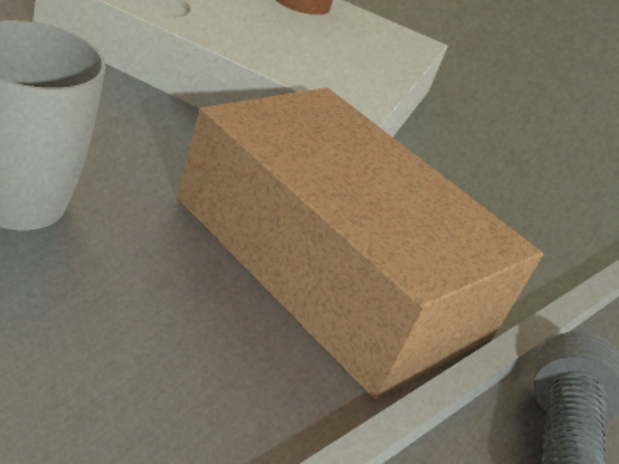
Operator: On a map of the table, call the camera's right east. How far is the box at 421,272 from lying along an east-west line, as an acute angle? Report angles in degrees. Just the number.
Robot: 48
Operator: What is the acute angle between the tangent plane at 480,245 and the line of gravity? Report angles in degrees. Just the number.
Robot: 90
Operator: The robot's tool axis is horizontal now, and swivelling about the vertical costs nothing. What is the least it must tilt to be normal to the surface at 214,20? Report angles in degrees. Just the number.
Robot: 90
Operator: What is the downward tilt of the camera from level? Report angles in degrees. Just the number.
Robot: 34
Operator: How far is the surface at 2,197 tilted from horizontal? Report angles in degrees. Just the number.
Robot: 80
